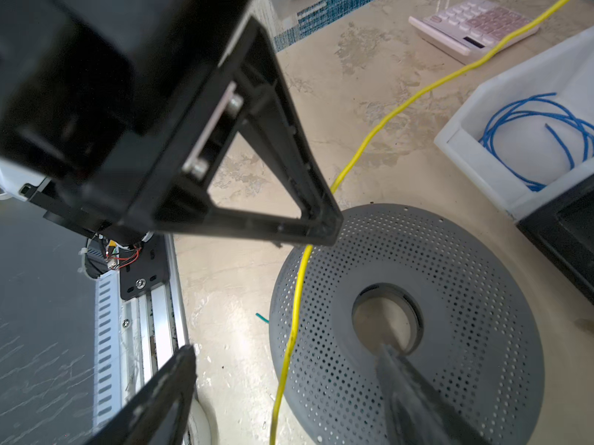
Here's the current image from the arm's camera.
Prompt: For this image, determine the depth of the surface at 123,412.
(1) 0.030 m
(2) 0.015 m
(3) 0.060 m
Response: (3)

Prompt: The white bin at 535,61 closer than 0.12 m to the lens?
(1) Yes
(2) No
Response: (2)

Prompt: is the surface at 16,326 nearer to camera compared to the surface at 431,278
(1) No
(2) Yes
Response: (1)

